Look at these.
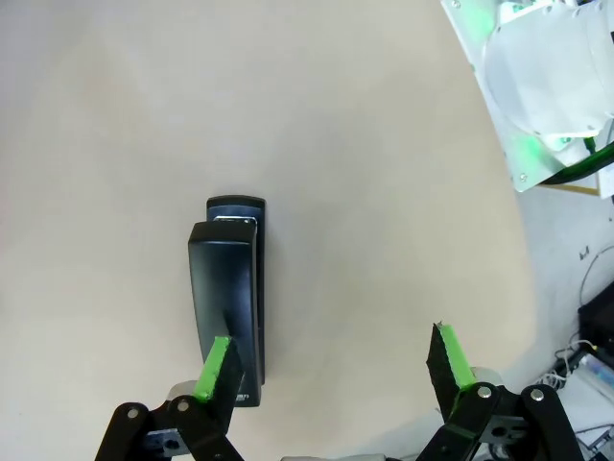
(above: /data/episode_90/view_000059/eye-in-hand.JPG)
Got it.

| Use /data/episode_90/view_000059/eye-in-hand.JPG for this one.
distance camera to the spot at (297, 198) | 8.0 in. |
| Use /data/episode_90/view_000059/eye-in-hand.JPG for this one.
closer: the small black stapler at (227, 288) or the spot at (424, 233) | The small black stapler at (227, 288). |
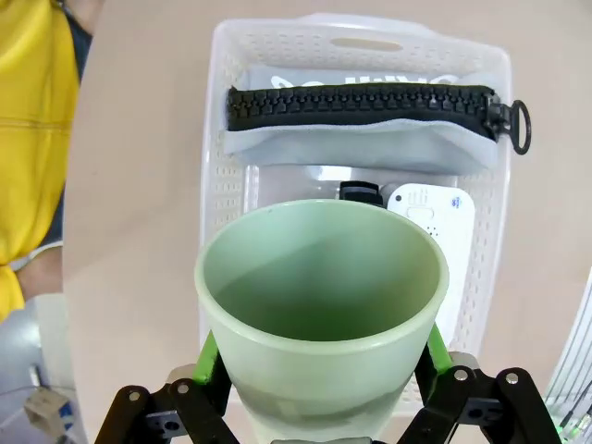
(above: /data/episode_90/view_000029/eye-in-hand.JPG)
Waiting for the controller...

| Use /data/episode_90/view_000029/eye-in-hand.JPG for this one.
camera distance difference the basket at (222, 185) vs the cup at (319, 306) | 4.3 in. |
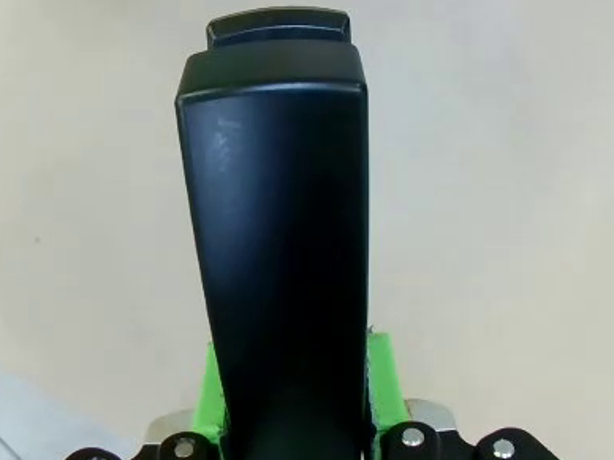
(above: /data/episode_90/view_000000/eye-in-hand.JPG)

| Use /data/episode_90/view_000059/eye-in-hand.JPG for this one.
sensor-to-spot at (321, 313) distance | 8.7 in. |
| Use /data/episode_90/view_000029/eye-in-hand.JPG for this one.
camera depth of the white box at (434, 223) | 9.3 in. |
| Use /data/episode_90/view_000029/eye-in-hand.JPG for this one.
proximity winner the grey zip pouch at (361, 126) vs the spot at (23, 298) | The grey zip pouch at (361, 126). |
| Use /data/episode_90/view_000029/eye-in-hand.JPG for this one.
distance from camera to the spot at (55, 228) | 15.8 in. |
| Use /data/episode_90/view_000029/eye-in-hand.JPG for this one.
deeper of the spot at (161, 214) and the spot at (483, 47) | The spot at (161, 214). |
